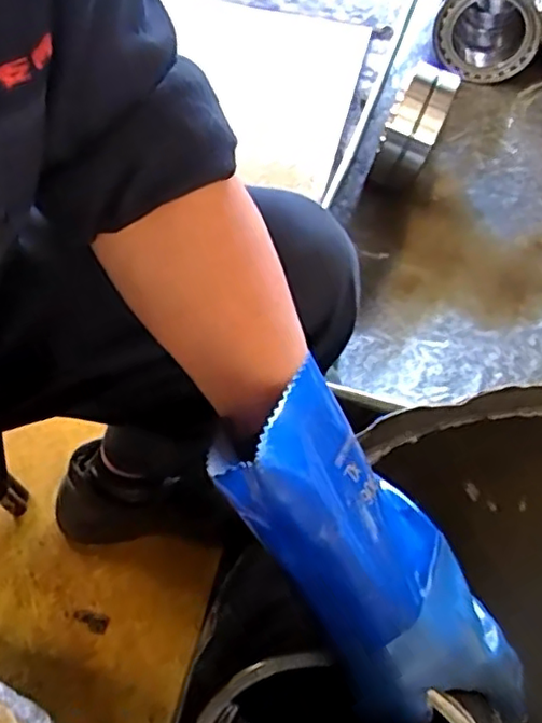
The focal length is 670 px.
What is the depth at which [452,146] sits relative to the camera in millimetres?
996

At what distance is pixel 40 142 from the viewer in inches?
10.70

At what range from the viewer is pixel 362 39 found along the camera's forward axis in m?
1.328

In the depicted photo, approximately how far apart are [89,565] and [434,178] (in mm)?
669

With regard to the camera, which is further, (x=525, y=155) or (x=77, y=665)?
(x=525, y=155)

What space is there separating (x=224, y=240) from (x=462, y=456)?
0.813ft

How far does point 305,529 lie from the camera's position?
0.290 m

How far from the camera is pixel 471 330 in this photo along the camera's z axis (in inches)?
31.80

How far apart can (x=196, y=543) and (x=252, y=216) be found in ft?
1.566

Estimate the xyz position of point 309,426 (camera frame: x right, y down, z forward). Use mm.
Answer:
(18, 31, 327)

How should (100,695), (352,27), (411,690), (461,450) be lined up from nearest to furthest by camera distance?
(411,690) → (461,450) → (100,695) → (352,27)

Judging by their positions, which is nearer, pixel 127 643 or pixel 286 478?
pixel 286 478

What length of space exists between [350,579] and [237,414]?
0.308 feet

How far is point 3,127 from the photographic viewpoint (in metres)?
0.251

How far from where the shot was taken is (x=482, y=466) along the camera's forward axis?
0.482 meters

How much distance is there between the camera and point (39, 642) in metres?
0.705

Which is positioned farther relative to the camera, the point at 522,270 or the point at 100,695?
the point at 522,270

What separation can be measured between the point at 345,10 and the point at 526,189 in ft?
2.250

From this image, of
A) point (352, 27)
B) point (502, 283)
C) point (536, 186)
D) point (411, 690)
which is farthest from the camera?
point (352, 27)

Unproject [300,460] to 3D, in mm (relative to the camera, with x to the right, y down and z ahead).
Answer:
(13, 43, 302)

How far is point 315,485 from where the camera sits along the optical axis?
30.2cm

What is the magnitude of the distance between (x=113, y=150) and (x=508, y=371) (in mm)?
589

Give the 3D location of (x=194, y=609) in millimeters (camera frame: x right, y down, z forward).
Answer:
(-80, 257, 720)
